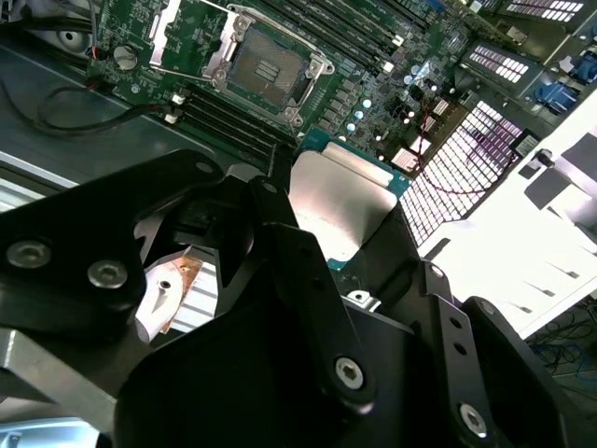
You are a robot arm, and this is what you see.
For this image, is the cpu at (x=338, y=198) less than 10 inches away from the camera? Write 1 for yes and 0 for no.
1
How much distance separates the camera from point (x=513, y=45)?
10 inches
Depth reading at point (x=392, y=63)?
12 inches
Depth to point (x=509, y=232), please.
18 inches
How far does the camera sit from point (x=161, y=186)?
4 inches
